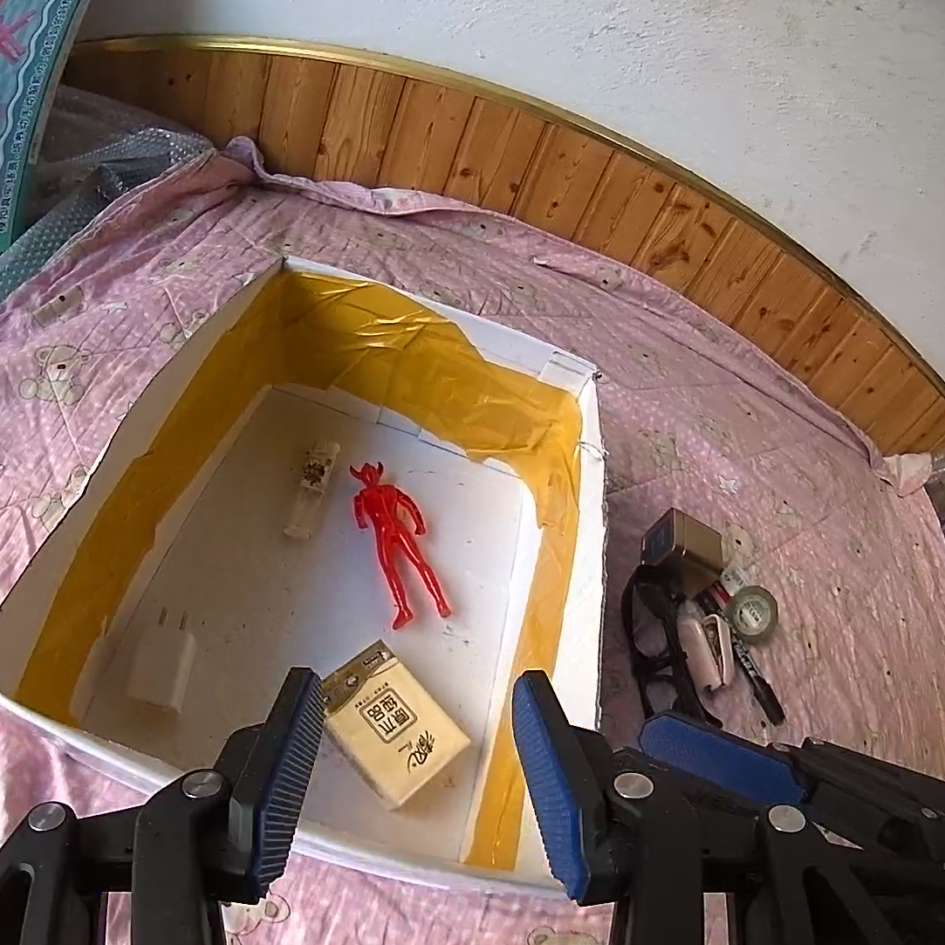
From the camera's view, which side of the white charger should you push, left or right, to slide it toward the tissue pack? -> left
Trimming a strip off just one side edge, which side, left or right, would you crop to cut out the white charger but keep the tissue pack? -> left
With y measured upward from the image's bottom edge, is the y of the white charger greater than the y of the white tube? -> no
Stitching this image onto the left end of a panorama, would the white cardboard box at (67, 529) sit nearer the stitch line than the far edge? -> no
